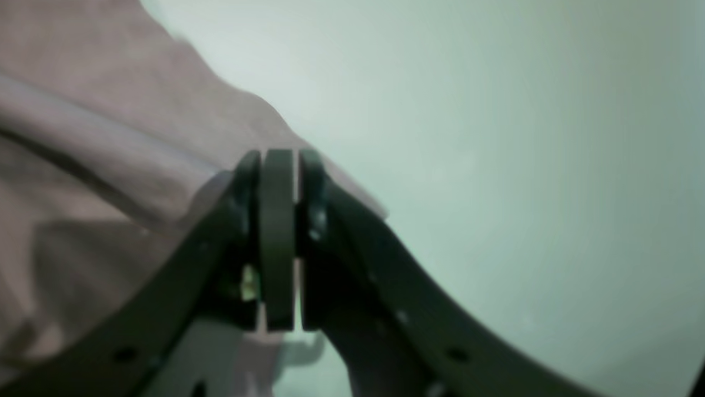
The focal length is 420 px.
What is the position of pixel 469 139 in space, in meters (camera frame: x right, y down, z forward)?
(0.070, -0.035, 0.264)

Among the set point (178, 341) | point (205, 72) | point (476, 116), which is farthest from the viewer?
point (476, 116)

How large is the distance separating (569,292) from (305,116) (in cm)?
22.5

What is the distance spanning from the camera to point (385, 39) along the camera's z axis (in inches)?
9.28

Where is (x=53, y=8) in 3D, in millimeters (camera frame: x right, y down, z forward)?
(-126, -80, 168)

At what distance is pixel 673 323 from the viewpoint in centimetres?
35.8

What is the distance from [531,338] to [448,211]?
4.43 inches

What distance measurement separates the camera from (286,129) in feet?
0.693

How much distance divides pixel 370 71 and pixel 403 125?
0.116ft

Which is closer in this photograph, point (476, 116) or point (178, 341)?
point (178, 341)

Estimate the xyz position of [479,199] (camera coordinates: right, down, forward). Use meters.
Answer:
(0.077, 0.001, 0.269)

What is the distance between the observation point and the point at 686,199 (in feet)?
1.159

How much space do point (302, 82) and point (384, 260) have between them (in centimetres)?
15.9

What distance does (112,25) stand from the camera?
0.579 ft

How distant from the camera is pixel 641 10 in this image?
1.044 ft

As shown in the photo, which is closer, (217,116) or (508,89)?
(217,116)

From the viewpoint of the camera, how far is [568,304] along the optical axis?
12.11 inches

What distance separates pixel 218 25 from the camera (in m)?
0.198

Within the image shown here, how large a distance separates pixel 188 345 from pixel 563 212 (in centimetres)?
29.1

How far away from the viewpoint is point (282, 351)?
222 millimetres

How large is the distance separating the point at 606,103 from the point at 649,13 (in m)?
0.076

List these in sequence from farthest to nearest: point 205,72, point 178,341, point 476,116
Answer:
point 476,116
point 205,72
point 178,341
